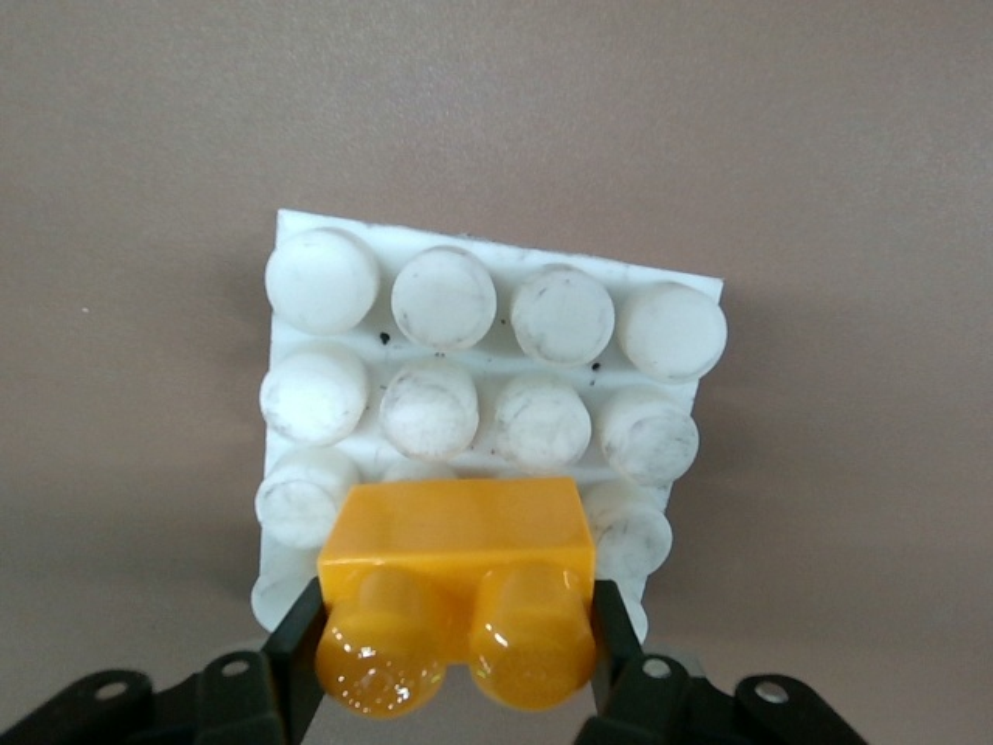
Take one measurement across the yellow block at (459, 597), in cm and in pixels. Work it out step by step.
Physical span ≈ 6.1 cm
Edge pixels: (324, 601), (591, 594)
Span in the image = √((591 - 324)² + (601 - 594)²) = 267 px
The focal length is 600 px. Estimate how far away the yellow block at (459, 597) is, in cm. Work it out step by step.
Depth = focal length × physical span / span in the image = 600 × 6.1 / 267 = 13.7 cm
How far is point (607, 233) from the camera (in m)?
0.18
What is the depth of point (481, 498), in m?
0.16
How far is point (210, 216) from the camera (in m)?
0.17
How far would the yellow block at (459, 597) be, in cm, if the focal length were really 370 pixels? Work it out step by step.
Depth = focal length × physical span / span in the image = 370 × 6.1 / 267 = 8.5 cm
